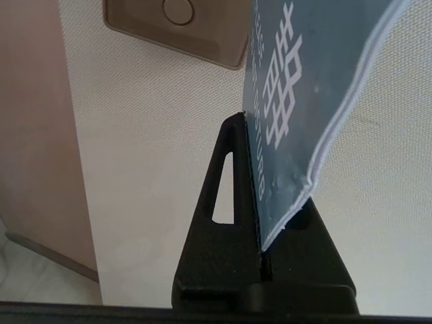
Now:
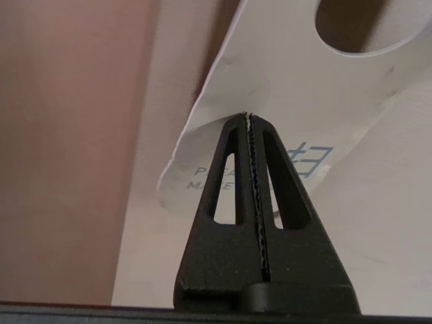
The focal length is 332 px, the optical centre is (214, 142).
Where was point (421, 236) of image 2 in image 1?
[417, 84]
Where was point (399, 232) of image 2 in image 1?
[391, 81]
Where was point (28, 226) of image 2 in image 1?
[1, 113]
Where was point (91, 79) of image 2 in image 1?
out of view
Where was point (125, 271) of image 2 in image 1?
[89, 148]
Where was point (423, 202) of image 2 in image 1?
[426, 38]
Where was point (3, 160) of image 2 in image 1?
out of view
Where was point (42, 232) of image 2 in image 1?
[16, 119]
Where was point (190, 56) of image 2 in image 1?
out of view
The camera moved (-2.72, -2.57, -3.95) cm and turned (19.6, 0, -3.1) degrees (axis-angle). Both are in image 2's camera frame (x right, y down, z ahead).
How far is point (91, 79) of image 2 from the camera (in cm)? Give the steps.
Match in image 1: out of view, so can't triangulate
Estimated depth ≈ 36.0 cm
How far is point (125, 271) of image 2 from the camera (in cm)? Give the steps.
Match in image 1: (89, 148)
Lens distortion: small
Without the rotation = (89, 148) rotated by (-19.6, 0, 3.1) degrees = (78, 259)
Shift in x = 78 - 125 = -47 px
Pixels from centre = 78 - 214 = -136 px
Depth = (focal length * move right - pixels from centre * move ahead) / shift = (332 * (-2.72) - (-136) * (-3.95)) / (-47) = (-903.04 - 537.2) / (-47) = -1440.24 / (-47) = 30.6 cm
